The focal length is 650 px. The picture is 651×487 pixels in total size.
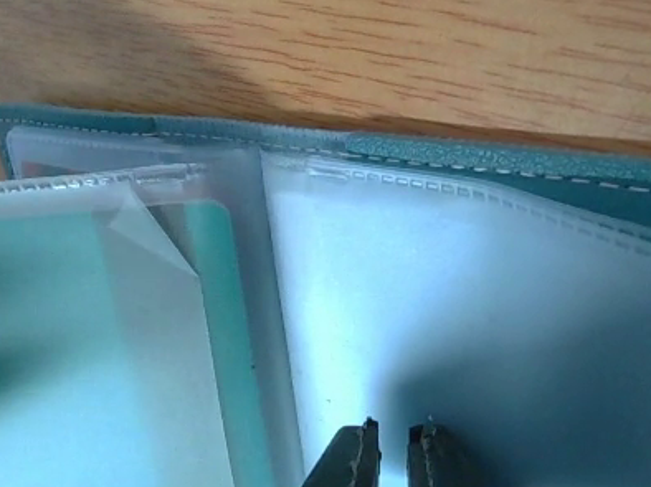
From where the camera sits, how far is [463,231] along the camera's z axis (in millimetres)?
76

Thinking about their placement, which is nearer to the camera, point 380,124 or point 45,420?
point 380,124

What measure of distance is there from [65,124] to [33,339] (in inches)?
1.79

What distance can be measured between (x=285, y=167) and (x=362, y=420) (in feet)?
0.132

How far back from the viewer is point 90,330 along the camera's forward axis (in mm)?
104

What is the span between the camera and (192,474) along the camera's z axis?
0.119 m

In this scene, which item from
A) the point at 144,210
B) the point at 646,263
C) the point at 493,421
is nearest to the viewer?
the point at 646,263

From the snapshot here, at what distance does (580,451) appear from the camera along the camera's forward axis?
0.074 meters

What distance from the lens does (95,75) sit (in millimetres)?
127

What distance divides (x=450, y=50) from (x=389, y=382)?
0.153 ft

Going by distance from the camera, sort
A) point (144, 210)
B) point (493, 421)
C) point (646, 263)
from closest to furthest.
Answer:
point (646, 263) < point (493, 421) < point (144, 210)

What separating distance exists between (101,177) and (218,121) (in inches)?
0.75

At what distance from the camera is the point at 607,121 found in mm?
64

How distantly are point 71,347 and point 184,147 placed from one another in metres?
0.035

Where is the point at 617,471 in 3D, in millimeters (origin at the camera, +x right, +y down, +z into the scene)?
(34, 26, 72)

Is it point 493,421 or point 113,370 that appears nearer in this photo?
point 493,421

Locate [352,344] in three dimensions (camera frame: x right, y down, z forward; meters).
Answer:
(0.004, 0.015, 0.095)

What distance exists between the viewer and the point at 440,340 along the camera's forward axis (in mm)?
83

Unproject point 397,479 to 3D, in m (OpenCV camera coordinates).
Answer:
(0.011, 0.035, 0.097)

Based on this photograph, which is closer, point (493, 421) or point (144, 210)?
point (493, 421)

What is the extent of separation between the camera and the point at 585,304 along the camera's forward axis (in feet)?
0.223

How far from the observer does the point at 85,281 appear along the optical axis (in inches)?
4.01

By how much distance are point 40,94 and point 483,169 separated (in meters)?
0.109
